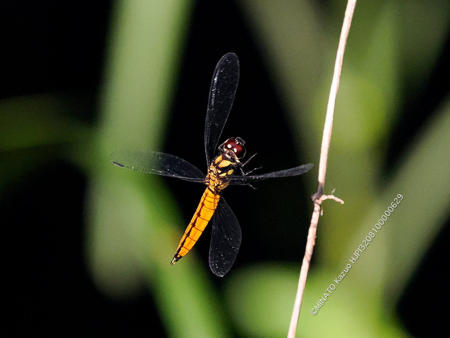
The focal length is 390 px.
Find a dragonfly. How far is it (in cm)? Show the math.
Pixel: (215, 173)
Edge pixels: (213, 272), (222, 56)
Size in pixels = sqrt((222 - 213)**2 + (272 - 56)**2) = 216 px
Real size ~ 5.3 cm
Depth = focal length * real size / size in pixels = 390 * 5.3 / 216 = 9.6 cm
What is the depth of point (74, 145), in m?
0.096
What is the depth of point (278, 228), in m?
0.109
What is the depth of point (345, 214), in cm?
8.8
